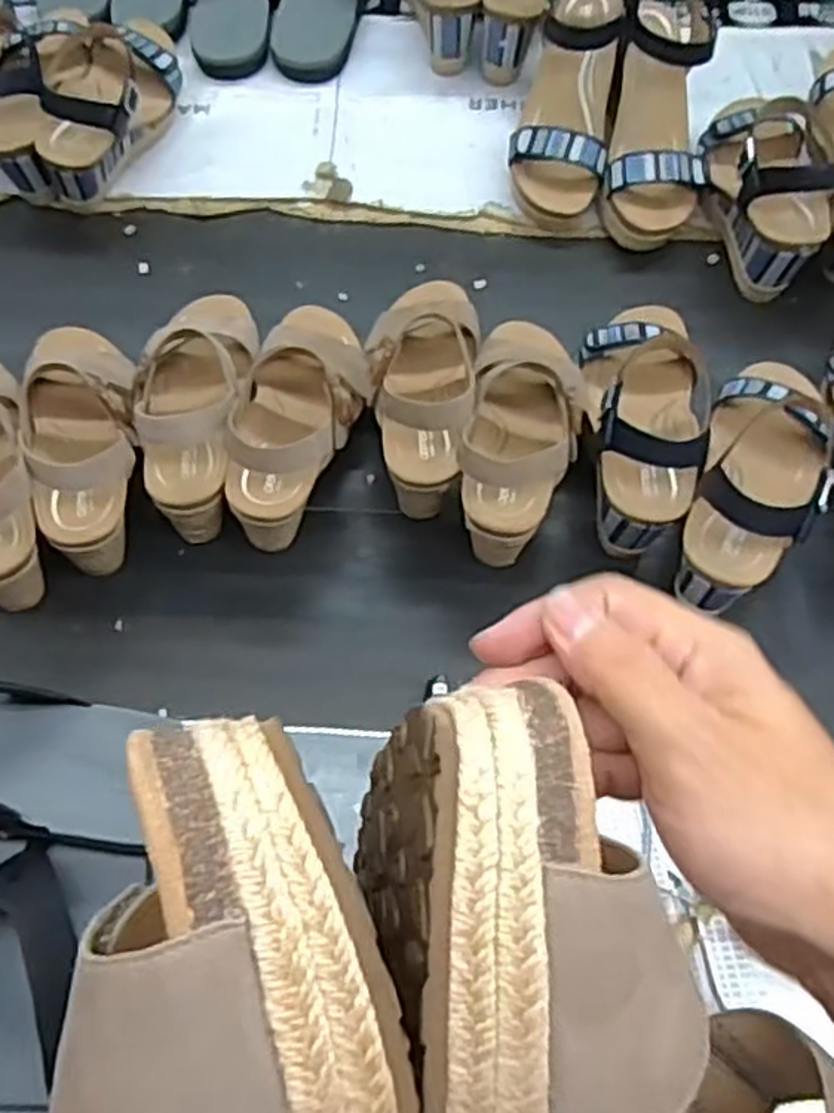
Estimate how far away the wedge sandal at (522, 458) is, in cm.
68.2
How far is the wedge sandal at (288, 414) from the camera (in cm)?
69.8
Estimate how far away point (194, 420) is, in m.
0.655
